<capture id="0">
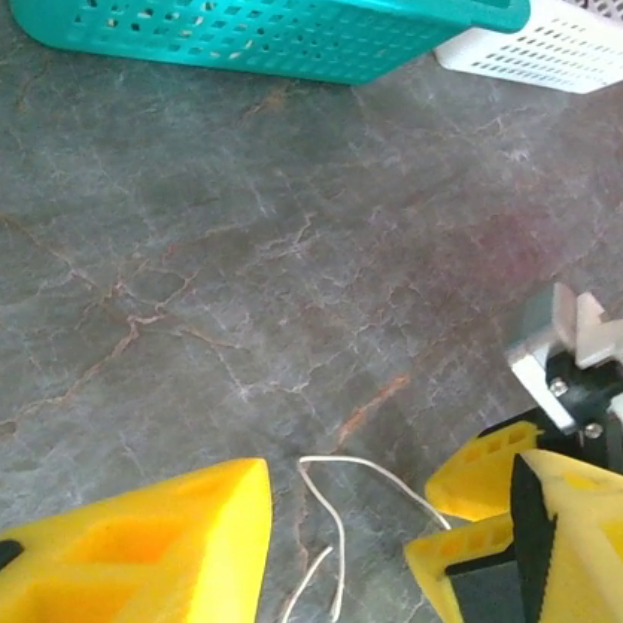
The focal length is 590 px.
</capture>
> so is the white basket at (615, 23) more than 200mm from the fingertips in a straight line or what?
yes
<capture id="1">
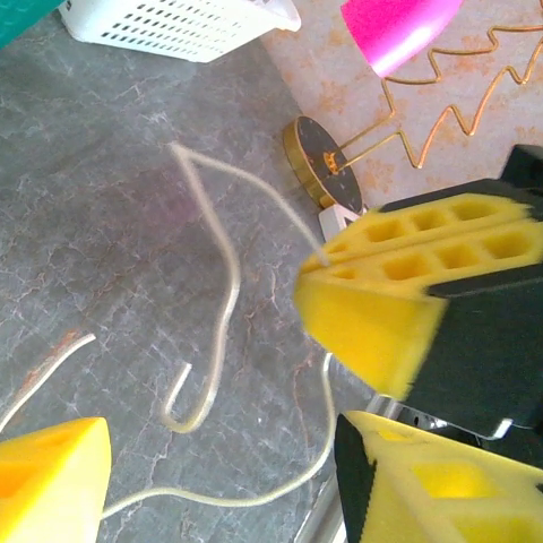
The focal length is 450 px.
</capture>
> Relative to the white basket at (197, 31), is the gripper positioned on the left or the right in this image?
right
